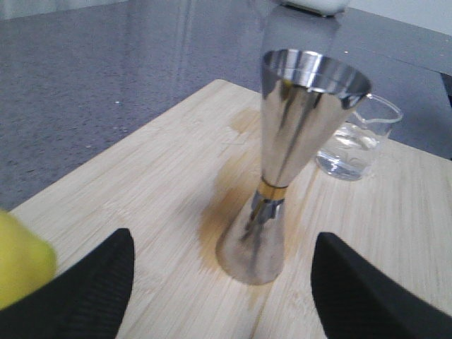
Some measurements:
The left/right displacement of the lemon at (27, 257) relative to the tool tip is 6.8 cm to the left.
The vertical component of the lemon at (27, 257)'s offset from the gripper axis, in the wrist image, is 0.3 cm down.
